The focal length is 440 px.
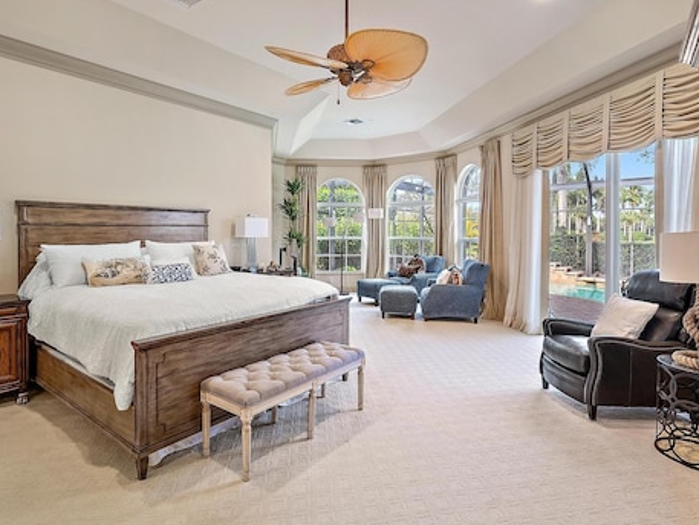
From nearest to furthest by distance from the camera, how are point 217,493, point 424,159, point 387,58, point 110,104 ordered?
point 217,493, point 387,58, point 110,104, point 424,159

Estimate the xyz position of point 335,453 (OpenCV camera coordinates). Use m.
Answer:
(-0.10, 1.17, 2.76)

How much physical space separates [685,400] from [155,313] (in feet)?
11.4

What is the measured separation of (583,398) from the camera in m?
3.44

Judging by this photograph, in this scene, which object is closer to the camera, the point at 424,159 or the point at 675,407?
the point at 675,407

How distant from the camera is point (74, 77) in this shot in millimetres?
3986

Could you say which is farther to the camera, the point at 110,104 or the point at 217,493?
the point at 110,104

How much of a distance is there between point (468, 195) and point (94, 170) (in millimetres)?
6091

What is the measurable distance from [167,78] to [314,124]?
9.92 ft

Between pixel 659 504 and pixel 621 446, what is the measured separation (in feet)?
2.02

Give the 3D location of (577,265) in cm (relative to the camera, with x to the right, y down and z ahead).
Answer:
(279, 2, 582)

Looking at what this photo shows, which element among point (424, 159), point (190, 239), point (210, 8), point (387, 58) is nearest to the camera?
point (387, 58)

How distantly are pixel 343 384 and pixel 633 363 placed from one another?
216 centimetres

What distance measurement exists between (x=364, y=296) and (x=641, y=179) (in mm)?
4555

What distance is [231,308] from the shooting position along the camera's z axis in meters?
2.93

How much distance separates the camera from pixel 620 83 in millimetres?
4571

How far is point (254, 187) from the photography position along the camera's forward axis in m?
6.19

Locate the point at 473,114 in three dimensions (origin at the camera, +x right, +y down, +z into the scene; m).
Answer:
(1.75, -2.16, 6.46)

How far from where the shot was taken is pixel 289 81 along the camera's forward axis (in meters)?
5.40

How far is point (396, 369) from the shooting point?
4.46 meters

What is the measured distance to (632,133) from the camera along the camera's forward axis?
4388 millimetres

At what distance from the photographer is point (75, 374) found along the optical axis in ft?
9.07

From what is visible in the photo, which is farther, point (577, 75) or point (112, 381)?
point (577, 75)
